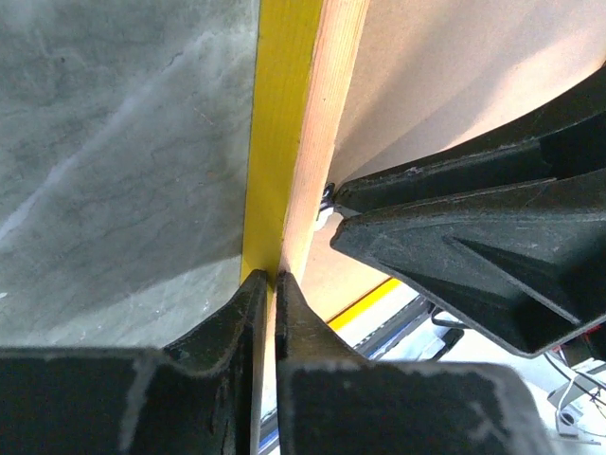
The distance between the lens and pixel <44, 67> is 2.8 inches.
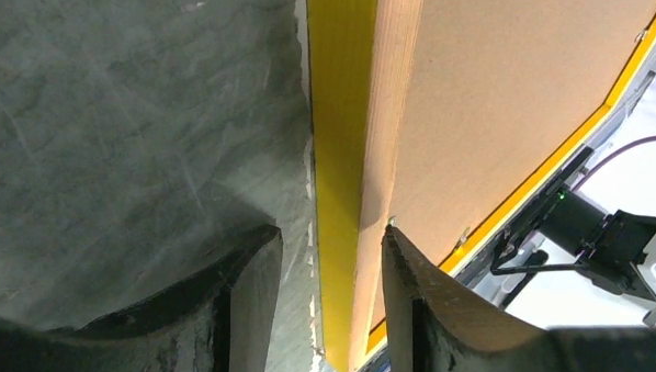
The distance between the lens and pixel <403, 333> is 3.4 inches.
